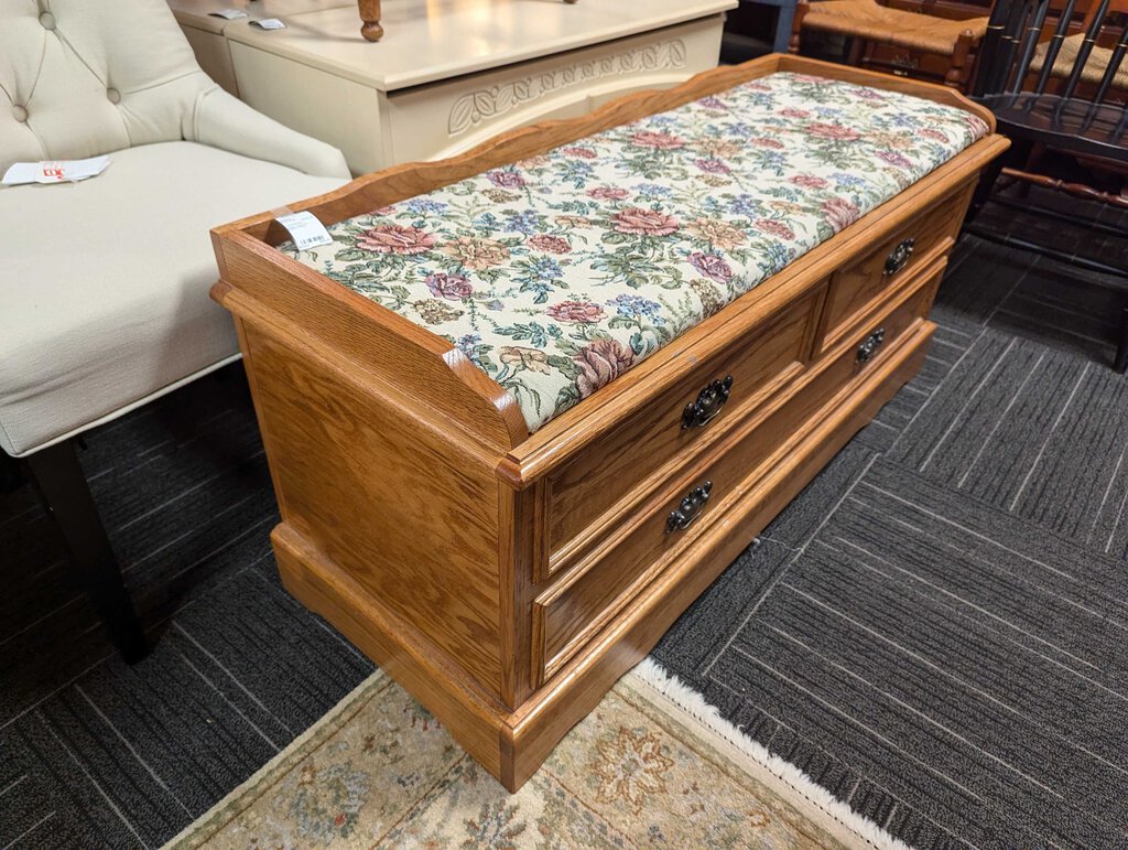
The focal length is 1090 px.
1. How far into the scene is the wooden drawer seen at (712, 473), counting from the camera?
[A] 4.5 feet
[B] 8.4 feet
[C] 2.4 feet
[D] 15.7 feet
A
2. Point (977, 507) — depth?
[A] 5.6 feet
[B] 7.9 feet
A
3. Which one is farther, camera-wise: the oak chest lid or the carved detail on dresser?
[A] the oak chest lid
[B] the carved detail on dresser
B
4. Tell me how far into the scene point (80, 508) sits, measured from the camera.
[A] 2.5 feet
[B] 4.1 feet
B
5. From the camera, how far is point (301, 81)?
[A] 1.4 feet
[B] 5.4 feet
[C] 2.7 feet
B
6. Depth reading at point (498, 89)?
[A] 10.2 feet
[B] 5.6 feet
B
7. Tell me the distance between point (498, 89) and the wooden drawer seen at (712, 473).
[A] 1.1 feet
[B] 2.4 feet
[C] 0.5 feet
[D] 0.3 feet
B
